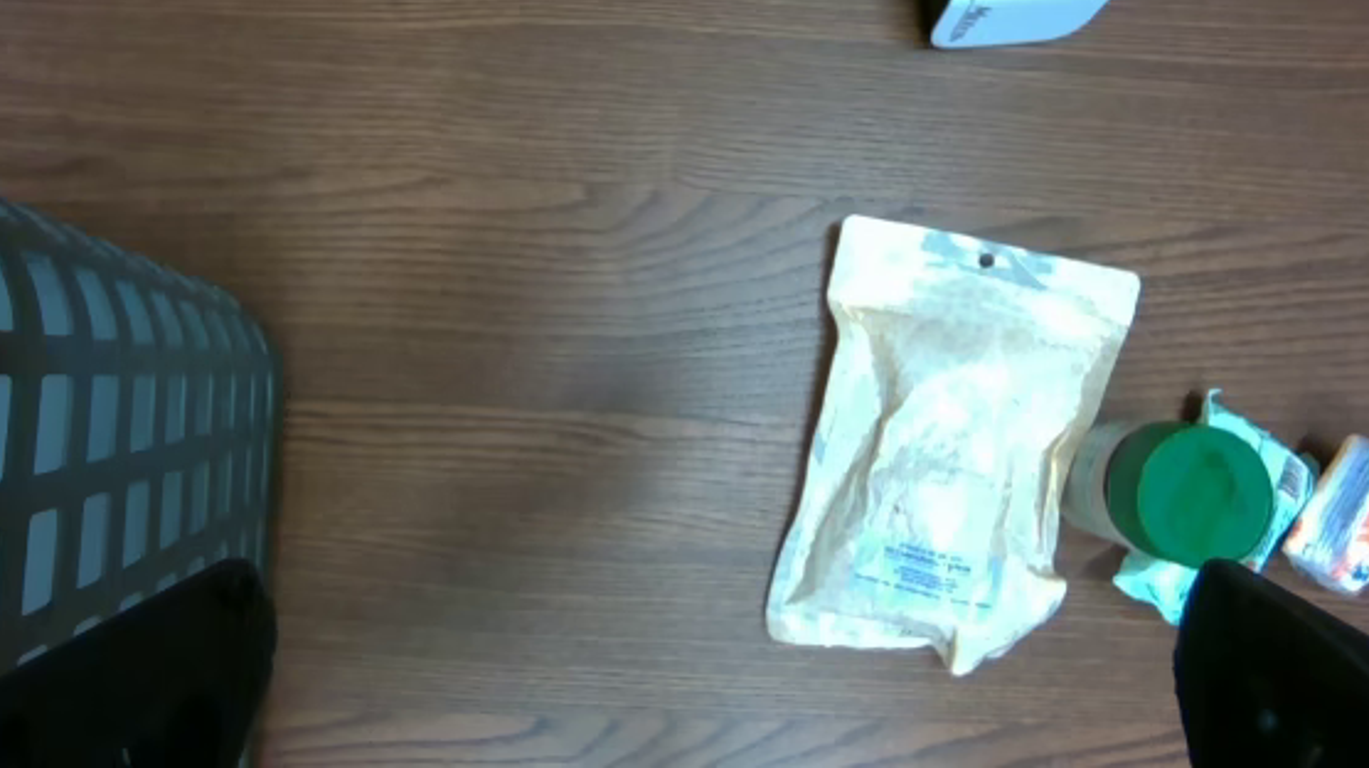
**Is the packet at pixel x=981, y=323 narrow enough to fit between gripper fingers opened all the way to 55 mm?**
No

**Which horizontal direction must the packet itself travel to be centred in the picture?**
Left

